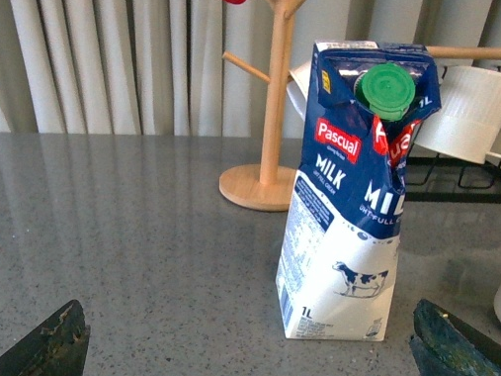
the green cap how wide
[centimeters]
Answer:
3.0cm.
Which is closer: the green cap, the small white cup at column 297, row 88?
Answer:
The green cap.
